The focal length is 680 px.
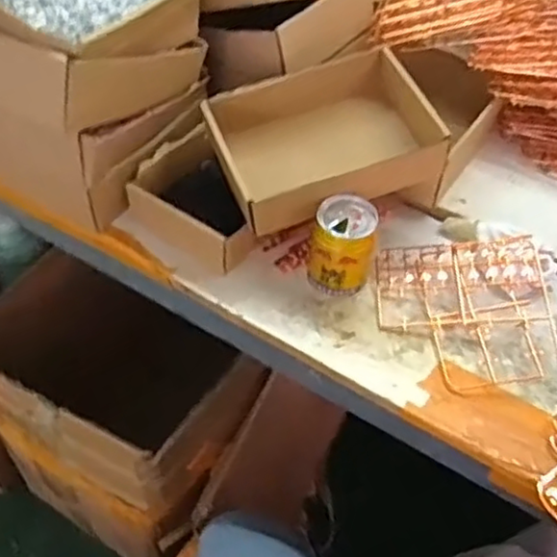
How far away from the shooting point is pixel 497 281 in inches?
27.03

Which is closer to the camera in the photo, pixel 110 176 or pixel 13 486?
pixel 110 176

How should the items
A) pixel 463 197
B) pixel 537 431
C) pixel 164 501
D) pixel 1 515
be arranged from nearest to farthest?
pixel 537 431
pixel 463 197
pixel 164 501
pixel 1 515

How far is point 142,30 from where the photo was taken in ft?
2.125

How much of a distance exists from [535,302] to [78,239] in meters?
0.491

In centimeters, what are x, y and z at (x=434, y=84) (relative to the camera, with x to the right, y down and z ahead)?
(19.1, -23.8, 82.8)

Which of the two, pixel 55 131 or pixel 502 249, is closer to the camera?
pixel 55 131

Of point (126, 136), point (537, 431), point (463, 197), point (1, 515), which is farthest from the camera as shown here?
point (1, 515)

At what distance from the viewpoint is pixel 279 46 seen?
0.736 meters

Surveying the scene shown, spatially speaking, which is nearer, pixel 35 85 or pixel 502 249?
pixel 35 85

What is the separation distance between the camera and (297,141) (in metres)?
0.768

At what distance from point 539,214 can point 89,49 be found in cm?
50.0

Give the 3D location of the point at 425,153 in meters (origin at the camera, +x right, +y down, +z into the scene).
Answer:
(0.149, -0.127, 0.685)

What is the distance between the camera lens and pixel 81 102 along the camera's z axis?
0.614m

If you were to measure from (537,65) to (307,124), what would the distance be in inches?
10.26

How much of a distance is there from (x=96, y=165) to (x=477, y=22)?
450mm

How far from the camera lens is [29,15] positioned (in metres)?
0.642

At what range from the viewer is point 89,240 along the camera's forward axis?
2.434 ft

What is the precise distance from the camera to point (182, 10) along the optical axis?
70.0cm

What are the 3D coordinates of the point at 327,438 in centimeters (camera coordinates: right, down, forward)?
(8.8, 28.7, 121.6)

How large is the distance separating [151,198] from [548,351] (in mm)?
427

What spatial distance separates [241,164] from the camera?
76.1 cm

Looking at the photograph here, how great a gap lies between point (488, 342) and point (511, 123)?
0.306 meters
